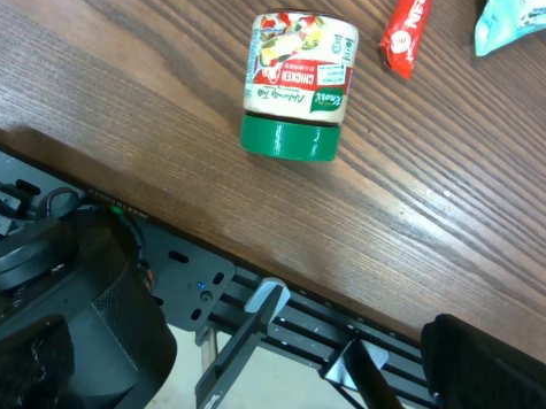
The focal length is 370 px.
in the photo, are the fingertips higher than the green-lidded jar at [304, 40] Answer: no
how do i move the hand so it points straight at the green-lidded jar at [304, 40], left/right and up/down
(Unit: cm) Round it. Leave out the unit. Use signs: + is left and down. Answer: [-3, -6]
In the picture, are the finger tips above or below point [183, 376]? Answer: above
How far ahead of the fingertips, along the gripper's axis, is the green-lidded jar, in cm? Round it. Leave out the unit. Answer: 16
